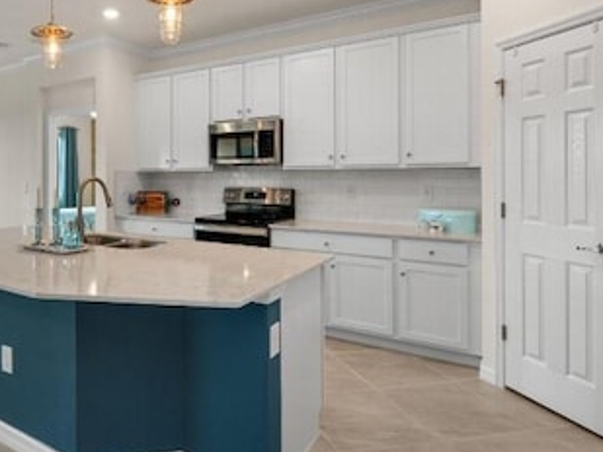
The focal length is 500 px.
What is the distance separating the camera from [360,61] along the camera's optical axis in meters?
4.11

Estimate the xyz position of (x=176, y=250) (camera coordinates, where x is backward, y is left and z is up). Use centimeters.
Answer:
(-259, 67, -12)

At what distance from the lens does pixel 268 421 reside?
6.55 ft

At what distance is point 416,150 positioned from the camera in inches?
158

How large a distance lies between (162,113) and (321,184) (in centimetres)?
177

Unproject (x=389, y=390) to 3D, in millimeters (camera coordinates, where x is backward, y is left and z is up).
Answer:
(-3327, -458, -954)

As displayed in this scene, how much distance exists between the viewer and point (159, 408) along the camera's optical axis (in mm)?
2153

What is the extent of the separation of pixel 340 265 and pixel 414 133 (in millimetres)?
1136

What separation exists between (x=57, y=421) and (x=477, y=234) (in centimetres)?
303

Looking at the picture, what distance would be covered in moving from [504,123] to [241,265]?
192 centimetres

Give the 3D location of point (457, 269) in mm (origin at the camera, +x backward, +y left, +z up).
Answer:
(-3713, -955, -259)

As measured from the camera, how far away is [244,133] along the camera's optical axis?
4553 mm

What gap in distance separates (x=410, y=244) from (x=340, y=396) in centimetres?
119

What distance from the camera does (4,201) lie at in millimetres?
5802

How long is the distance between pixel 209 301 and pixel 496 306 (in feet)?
7.59

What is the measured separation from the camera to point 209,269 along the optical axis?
2.09 meters

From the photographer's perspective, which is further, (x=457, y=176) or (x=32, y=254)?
(x=457, y=176)

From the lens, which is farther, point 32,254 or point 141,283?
point 32,254

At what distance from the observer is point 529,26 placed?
3.06m

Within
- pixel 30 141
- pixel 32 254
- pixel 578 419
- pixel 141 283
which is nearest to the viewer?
pixel 141 283

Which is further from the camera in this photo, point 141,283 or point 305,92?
point 305,92

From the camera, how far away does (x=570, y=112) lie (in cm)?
288

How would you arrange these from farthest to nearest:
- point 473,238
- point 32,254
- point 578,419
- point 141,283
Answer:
point 473,238 → point 578,419 → point 32,254 → point 141,283
